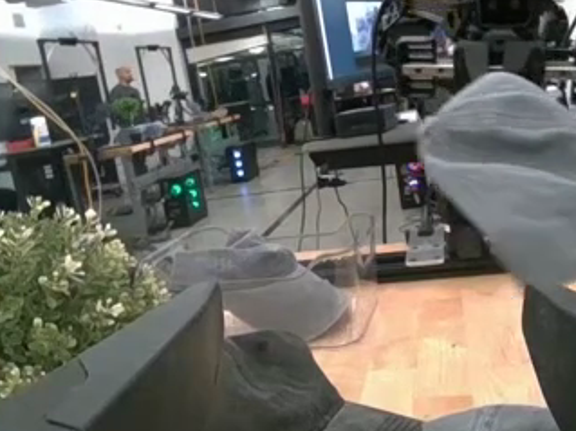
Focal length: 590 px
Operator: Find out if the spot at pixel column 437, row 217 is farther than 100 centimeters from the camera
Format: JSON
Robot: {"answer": false}
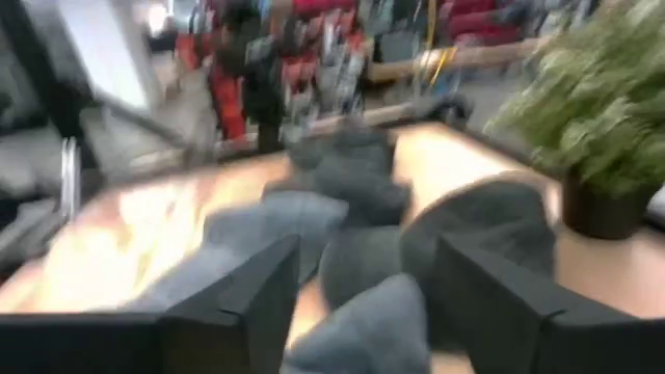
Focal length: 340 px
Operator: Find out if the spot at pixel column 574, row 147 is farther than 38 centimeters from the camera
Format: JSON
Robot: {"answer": false}
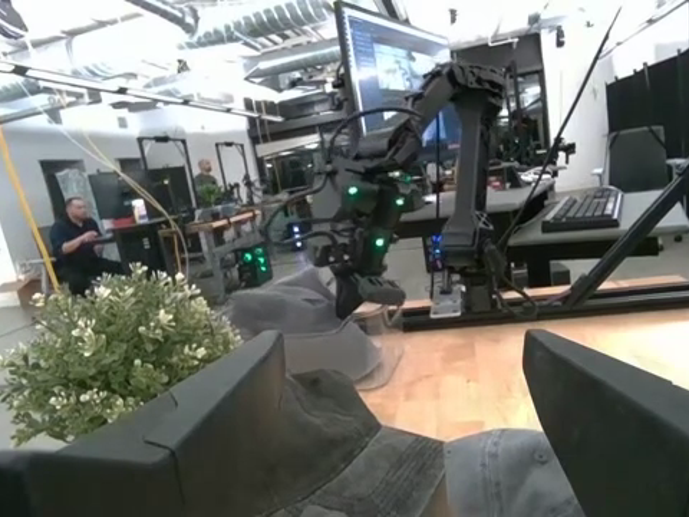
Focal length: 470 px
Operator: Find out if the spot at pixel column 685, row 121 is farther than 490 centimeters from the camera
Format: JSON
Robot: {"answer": false}
